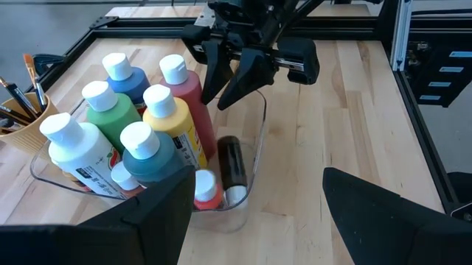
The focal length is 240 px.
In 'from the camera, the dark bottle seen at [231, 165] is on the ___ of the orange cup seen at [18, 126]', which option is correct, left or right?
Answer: right
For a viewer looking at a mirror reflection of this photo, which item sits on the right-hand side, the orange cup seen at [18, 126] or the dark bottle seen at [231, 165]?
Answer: the orange cup
